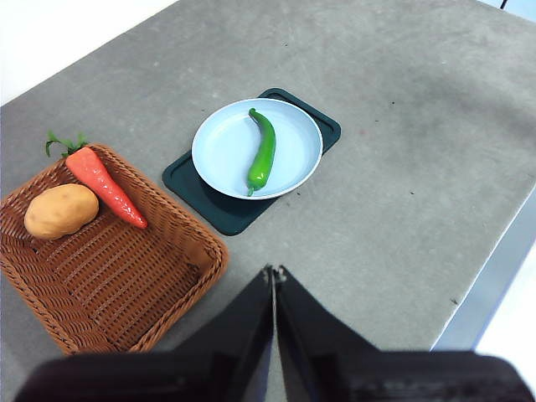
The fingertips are 346 millimeters off the work surface.
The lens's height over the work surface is 473 millimeters.
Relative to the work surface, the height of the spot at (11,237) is 33 millimeters.
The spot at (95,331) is 23 millimeters above the work surface.
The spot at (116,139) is 0 millimeters above the work surface.
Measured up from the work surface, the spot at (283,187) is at 16 millimeters.
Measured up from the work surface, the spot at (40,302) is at 62 millimeters.
